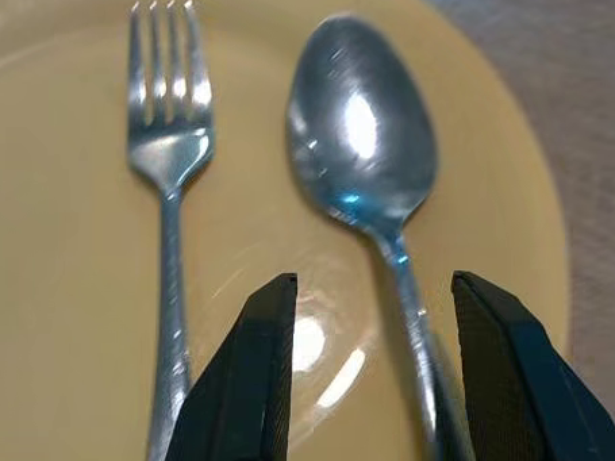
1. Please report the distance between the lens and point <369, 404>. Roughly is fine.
5 in
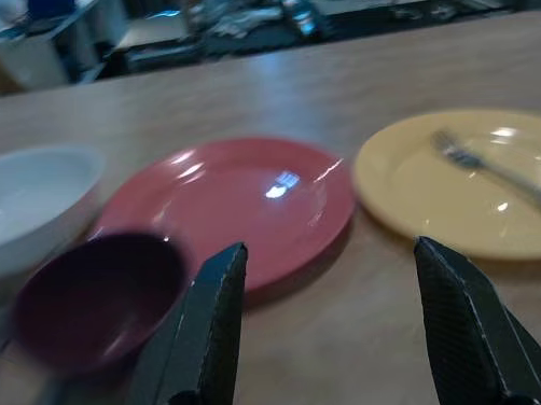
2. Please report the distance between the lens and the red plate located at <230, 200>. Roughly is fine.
14 in
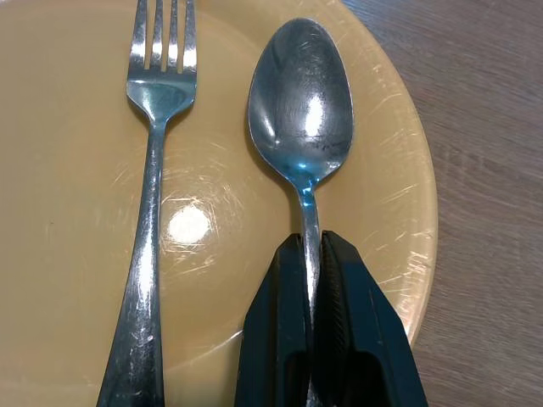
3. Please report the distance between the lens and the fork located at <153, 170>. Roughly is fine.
4 in
